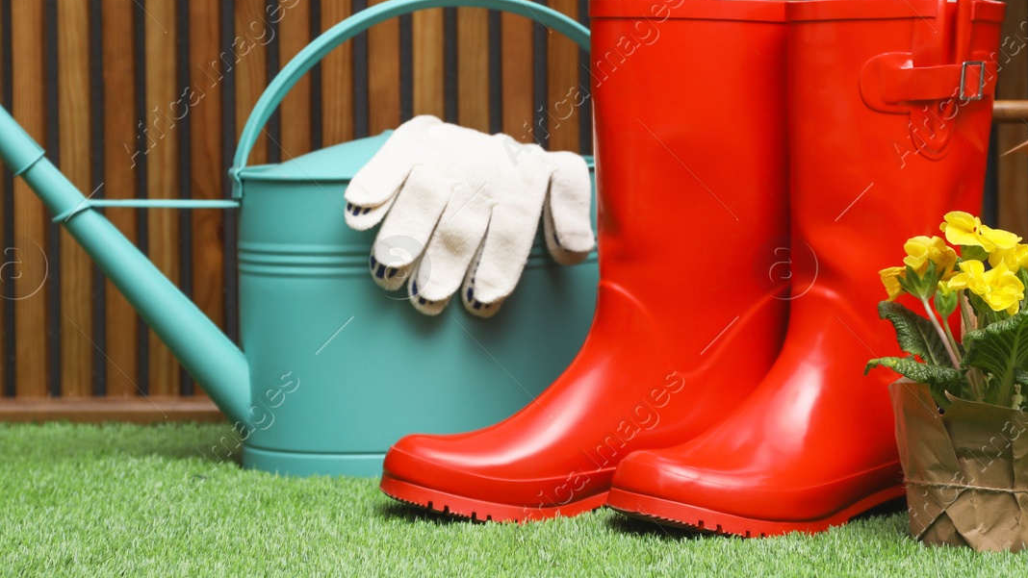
Which is farther from the spot the photo was taken from, the paper plant pot at 983,472 or the pair of gardening gloves at 467,211? -> The pair of gardening gloves sits farther back.
Judging from the image, how far is the pair of red rubber boots at 741,265 from the red rubber boot at 844,229? I need it in m. -> approx 0.09 m
I want to know how far the teal watering can is from the camera. I need it in m. -> About 1.51 m.
Camera distance of the pair of red rubber boots at 741,265? I need it in m. -> Roughly 1.42 m.
How much distance separates the camera from the red rubber boot at 844,229? I need it in m. -> That's 1.37 m.
Which object has the greater depth, the spot at pixel 976,264 or the spot at pixel 329,441? -> The spot at pixel 329,441 is deeper.
